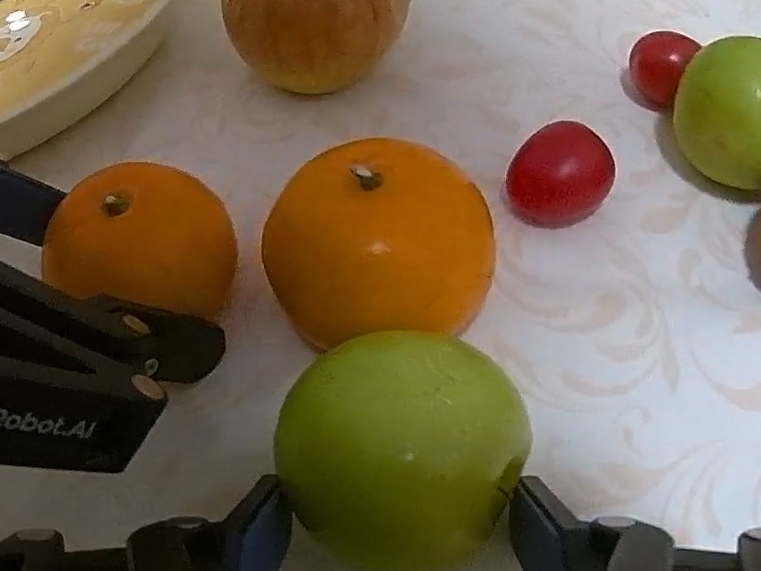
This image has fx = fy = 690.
If this photo were flipped top-to-bottom, would the bigger orange at (x=379, y=234) appear to the left or right of the red tomato at (x=559, y=180)? Return JSON. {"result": "left"}
Were the wrist camera rolled upside down about its lens axis, would the red tomato at (x=559, y=180) show up to the left or right of the bigger orange at (x=379, y=234)? Return JSON. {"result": "left"}
If the image is revealed gradually from the bottom up, which of the red tomato at (x=559, y=180) or the green apple at (x=405, y=433) appears first? Return JSON. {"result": "the green apple"}
